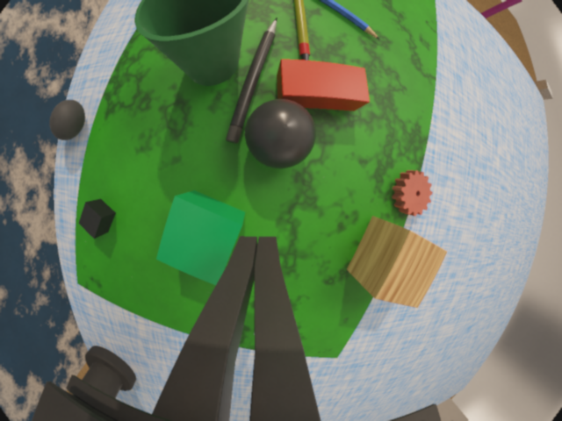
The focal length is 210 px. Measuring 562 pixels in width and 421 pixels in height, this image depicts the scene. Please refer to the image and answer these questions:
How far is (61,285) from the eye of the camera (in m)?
0.34

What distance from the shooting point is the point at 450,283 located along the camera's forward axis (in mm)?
240

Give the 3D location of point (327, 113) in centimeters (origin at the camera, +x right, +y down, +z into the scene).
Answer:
(4.3, -8.9, 17.8)

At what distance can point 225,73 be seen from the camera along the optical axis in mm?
144

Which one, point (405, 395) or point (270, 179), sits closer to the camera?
point (270, 179)

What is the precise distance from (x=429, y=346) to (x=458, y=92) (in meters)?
0.42

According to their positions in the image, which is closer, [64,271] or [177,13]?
[177,13]

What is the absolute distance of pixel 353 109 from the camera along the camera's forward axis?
0.17m

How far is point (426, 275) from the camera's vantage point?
5.98 inches

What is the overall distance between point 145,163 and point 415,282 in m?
0.26

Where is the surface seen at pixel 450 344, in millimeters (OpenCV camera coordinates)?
(350, 277, 280)

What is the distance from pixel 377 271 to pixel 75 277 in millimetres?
340

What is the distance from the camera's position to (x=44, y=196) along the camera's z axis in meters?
0.28

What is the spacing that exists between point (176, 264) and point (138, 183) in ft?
0.30

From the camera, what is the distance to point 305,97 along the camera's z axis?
14.7 cm

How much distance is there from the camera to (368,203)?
0.647 ft

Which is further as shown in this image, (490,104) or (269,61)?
(490,104)
